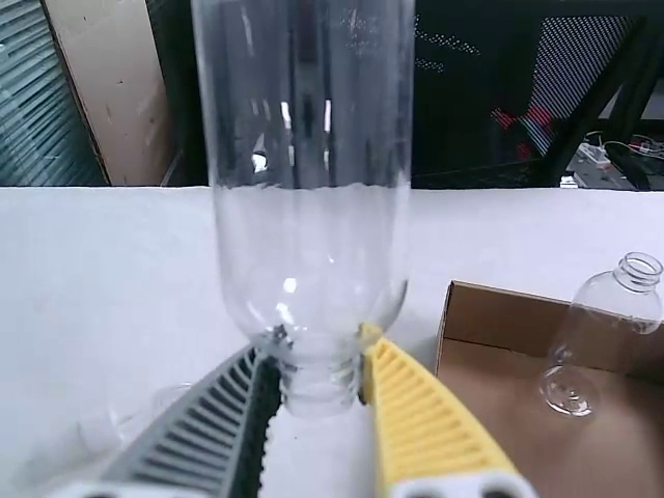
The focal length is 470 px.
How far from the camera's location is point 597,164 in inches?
80.80

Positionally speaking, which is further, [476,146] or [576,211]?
[476,146]

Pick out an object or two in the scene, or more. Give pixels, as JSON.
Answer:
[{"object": "clear plastic bottle", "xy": [305, 188]}]

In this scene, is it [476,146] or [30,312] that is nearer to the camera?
[30,312]

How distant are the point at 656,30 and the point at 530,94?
0.493ft

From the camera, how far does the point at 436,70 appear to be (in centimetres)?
58.5

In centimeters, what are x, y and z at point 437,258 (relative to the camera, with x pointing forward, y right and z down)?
(43.0, 9.6, 0.8)

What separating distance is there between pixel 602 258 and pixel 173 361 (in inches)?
15.02

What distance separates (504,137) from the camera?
2.222ft

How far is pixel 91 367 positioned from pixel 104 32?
1196 mm

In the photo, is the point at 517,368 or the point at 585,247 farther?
the point at 585,247

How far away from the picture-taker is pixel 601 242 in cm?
45.3

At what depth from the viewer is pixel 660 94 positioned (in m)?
2.098

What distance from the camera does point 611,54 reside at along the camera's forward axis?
57.9 centimetres

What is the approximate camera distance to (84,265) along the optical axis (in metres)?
0.422

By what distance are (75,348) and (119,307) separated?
0.046 m

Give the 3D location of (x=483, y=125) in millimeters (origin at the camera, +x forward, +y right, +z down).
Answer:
(656, 211, -175)

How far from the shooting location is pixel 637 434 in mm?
293
